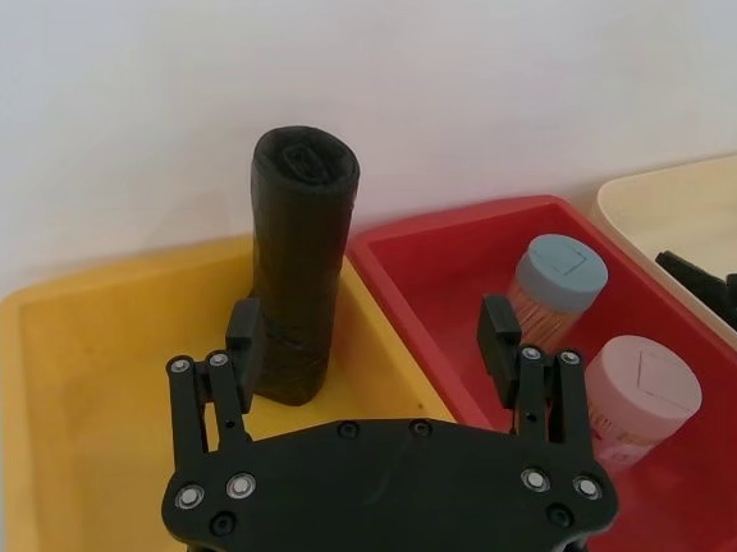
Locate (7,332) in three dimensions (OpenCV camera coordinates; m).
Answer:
(-0.174, 0.027, 0.236)

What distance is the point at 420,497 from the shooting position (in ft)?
0.342

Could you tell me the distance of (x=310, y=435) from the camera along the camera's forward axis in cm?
11.9

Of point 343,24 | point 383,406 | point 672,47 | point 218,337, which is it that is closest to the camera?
point 343,24

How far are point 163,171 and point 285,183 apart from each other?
0.097 meters

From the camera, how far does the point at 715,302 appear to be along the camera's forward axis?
0.396 meters

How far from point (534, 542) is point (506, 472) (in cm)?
1.6

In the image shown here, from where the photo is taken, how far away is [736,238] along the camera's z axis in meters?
0.540

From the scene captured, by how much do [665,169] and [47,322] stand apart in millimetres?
483

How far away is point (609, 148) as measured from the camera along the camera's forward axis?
1.325ft

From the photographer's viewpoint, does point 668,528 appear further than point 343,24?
Yes

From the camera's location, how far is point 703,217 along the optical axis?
0.528 m

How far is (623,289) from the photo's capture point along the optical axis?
34.8 cm

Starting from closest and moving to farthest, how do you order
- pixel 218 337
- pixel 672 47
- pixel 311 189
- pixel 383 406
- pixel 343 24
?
1. pixel 311 189
2. pixel 343 24
3. pixel 383 406
4. pixel 218 337
5. pixel 672 47

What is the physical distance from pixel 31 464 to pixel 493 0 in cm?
30.8

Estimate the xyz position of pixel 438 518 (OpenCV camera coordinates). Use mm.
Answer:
(14, 48, 101)

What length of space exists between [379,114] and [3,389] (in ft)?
0.755

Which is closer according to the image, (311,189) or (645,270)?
(311,189)

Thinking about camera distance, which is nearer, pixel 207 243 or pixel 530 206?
pixel 207 243

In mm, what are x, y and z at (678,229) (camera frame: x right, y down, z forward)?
(313, -47, 511)

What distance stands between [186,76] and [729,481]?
379 mm

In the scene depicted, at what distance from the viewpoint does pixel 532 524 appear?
0.326 feet

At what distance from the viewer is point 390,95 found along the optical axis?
0.279m
